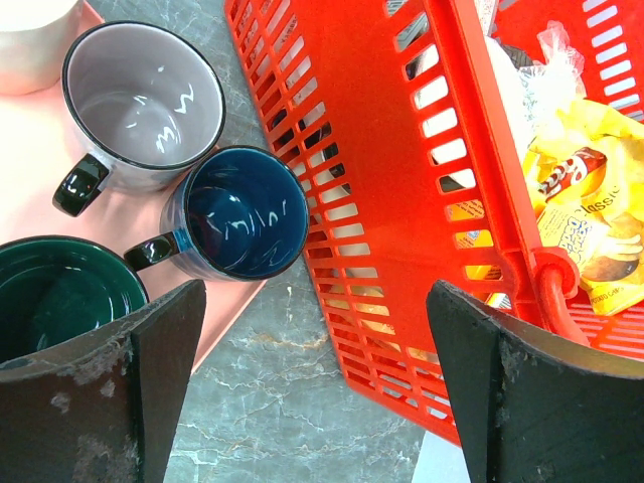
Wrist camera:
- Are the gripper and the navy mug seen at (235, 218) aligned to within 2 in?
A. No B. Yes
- A.
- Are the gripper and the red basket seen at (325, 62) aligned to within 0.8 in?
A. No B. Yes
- B.
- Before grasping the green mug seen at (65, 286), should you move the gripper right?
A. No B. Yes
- A.
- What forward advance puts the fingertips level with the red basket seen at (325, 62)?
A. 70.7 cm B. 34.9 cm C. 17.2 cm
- C.
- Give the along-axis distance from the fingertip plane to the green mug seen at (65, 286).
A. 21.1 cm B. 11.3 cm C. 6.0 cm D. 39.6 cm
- C.
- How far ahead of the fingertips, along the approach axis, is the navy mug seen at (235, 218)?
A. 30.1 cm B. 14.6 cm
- B.
